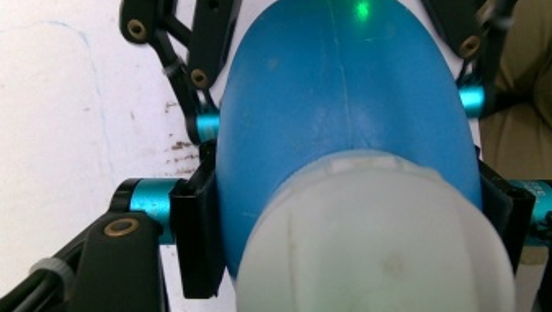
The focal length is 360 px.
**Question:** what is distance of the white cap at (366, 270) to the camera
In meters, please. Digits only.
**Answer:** 0.05

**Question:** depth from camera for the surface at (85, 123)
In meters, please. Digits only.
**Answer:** 0.31

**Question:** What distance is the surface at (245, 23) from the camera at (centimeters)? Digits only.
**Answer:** 28

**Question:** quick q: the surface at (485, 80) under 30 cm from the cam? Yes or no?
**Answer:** Yes

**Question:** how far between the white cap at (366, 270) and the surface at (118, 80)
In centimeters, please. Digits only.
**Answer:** 30

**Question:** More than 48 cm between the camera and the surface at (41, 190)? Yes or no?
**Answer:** No

